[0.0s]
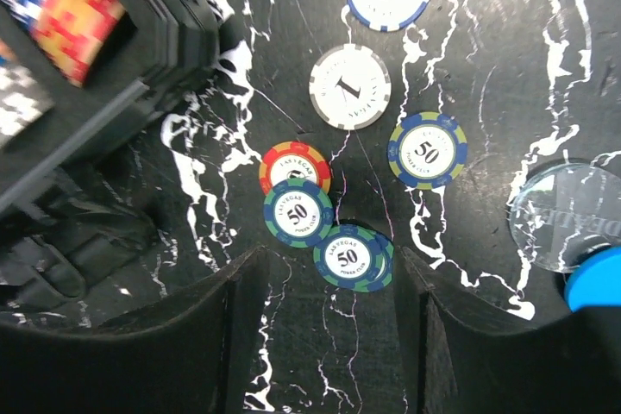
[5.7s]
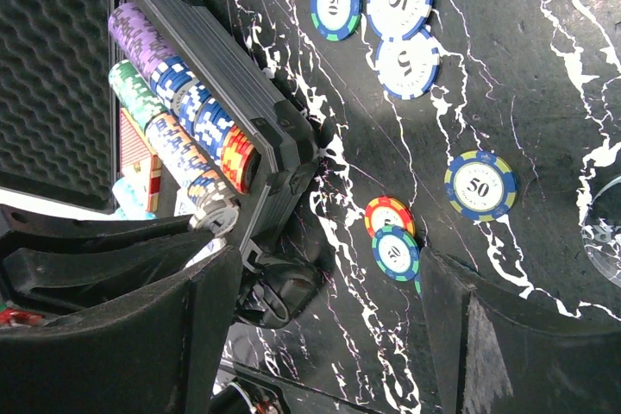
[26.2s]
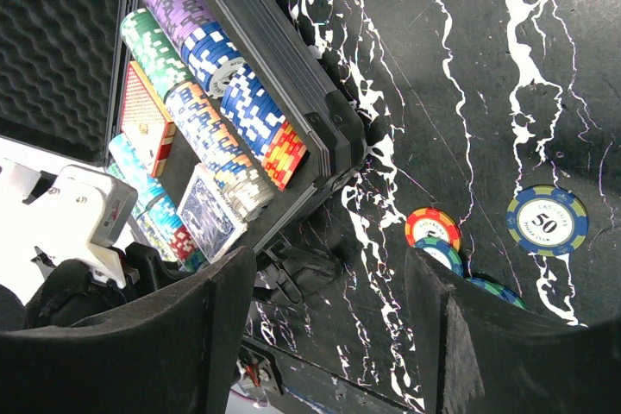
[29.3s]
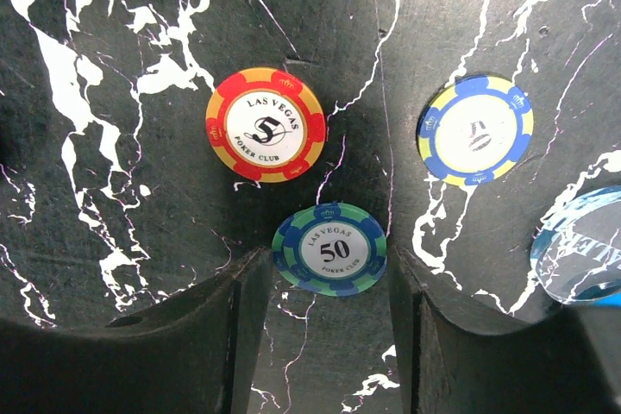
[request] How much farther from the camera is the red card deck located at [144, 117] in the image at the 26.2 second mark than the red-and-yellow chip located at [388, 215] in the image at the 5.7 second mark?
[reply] 3.0 inches
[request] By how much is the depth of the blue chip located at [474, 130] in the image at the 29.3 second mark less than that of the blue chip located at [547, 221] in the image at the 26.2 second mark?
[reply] 2.7 inches
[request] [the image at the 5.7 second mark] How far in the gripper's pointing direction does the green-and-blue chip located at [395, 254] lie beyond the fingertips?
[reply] 2.3 inches
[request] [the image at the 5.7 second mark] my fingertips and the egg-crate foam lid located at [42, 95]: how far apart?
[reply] 16.5 inches
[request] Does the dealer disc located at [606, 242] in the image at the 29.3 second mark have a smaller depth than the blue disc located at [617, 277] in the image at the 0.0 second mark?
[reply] Yes
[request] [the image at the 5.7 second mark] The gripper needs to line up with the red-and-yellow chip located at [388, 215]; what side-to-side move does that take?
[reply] Right by 1.4 inches
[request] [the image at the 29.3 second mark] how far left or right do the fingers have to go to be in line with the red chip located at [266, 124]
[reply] Left by 0.7 inches
